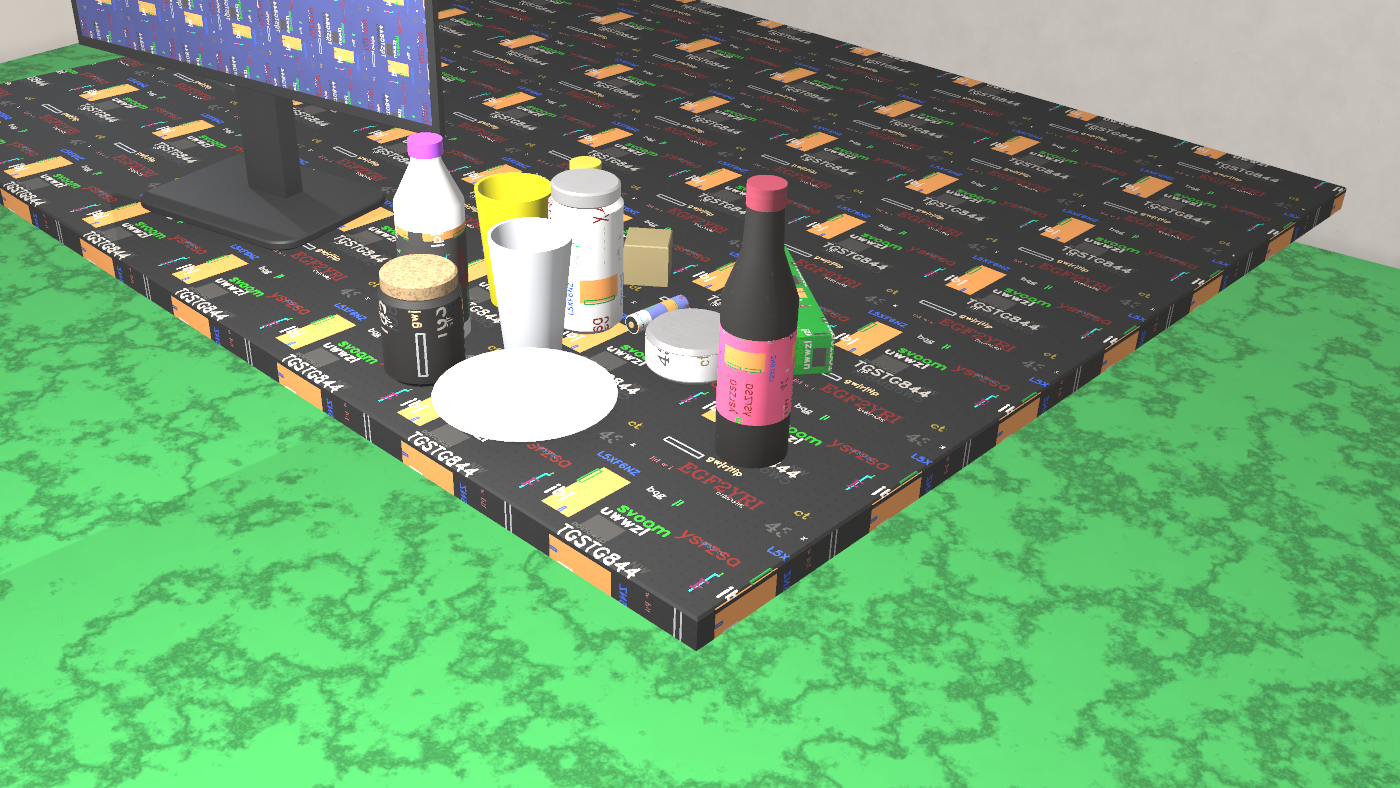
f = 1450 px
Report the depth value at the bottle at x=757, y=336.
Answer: ~109 cm.
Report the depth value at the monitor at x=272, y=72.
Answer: ~147 cm.
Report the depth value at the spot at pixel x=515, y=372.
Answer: ~125 cm.
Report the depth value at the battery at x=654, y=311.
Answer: ~134 cm.
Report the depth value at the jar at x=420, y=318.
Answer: ~120 cm.
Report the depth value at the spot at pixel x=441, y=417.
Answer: ~116 cm.
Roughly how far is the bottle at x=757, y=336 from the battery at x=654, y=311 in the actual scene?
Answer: ~27 cm.
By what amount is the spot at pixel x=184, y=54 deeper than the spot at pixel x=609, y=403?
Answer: ~33 cm.
